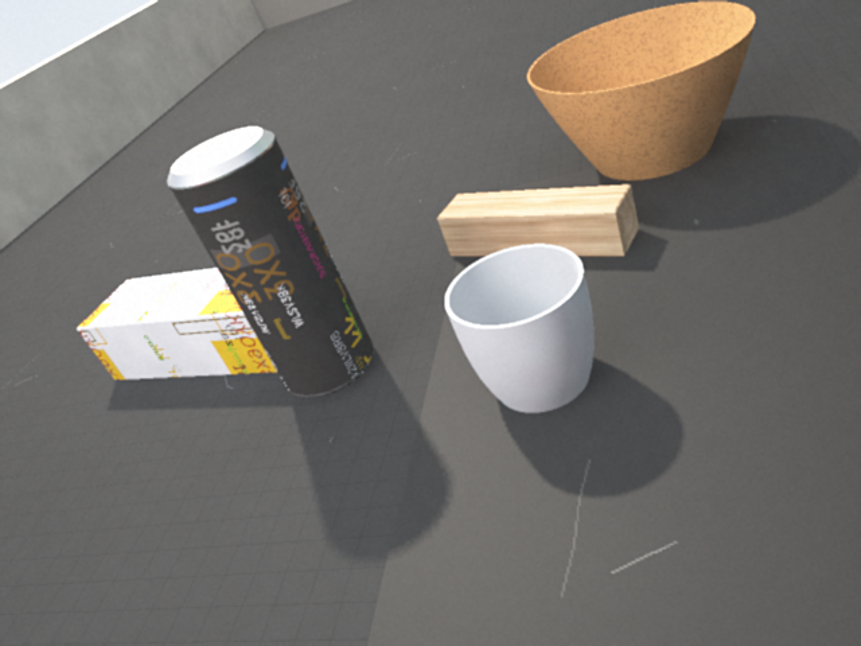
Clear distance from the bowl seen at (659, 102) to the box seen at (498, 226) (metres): 0.041
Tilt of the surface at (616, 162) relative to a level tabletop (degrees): 64
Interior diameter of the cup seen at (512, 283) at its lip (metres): 0.057
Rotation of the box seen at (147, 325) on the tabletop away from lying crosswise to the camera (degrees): 18
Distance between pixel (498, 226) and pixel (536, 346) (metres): 0.150
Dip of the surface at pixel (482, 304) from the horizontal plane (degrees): 86
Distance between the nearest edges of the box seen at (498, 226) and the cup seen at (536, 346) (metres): 0.071
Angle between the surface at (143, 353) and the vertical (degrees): 0
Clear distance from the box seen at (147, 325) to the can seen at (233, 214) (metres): 0.005
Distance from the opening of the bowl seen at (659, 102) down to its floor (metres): 0.069
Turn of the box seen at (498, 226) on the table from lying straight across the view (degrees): 29
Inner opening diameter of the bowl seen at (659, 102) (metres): 0.132
